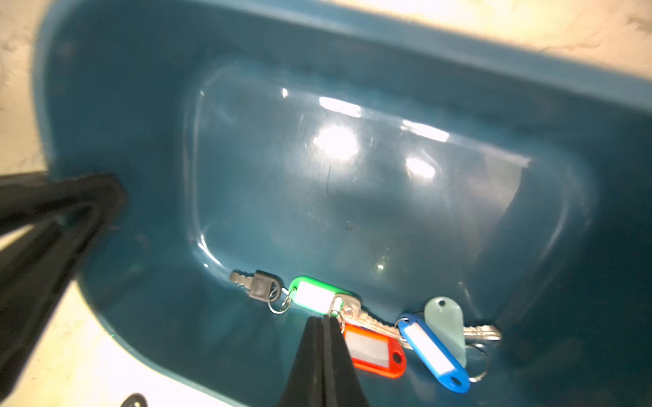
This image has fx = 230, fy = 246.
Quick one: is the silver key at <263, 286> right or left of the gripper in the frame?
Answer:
left
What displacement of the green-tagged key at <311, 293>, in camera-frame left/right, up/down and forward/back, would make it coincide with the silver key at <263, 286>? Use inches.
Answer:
left: 1.3 inches, up: 0.1 inches, forward: 0.1 inches
